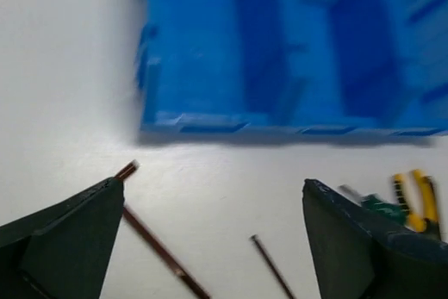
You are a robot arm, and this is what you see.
Figure out the distance from the fingertips to the green-handled screwdriver. Reply in plain English.
=> I estimate 357 millimetres.
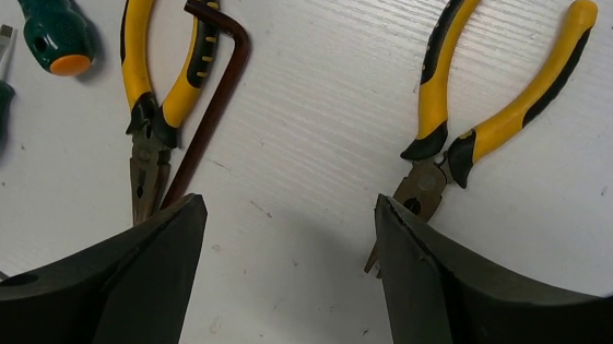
Figure out the distance from the fingertips to the green-handled screwdriver at (56,31). Reply in plain English.
=> I estimate 180 millimetres.
